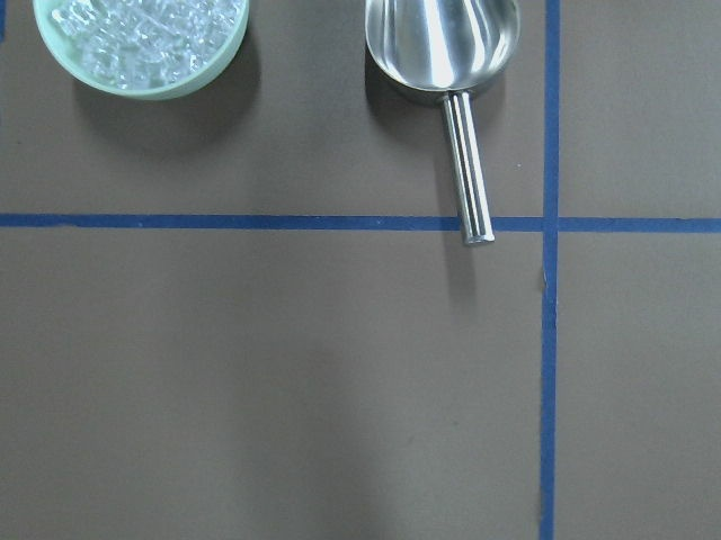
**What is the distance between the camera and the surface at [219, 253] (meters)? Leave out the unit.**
0.367

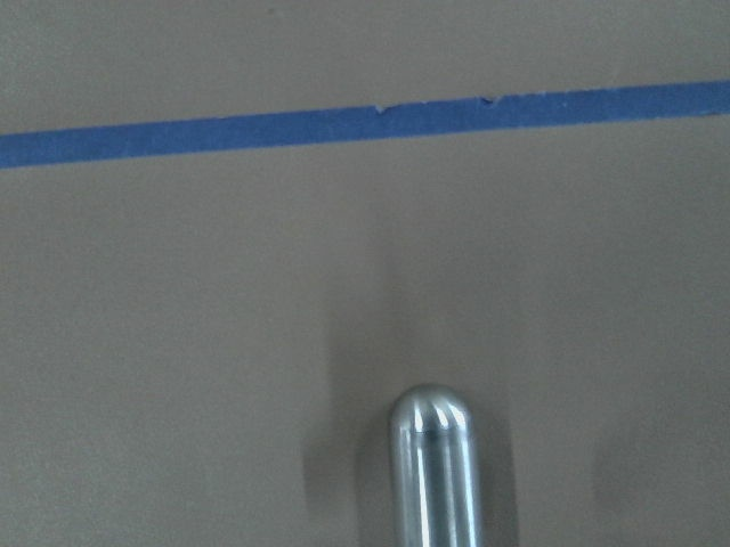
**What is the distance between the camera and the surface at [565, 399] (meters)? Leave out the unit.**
0.161

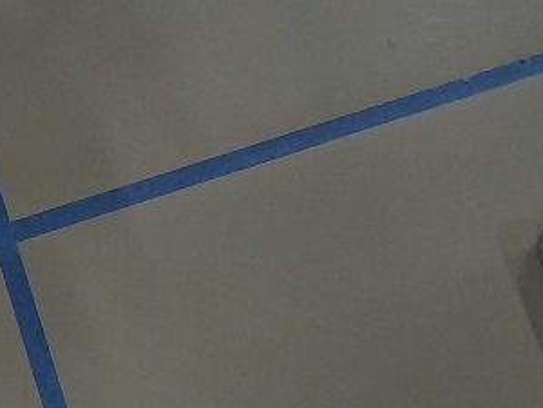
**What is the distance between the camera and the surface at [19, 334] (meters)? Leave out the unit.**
0.366

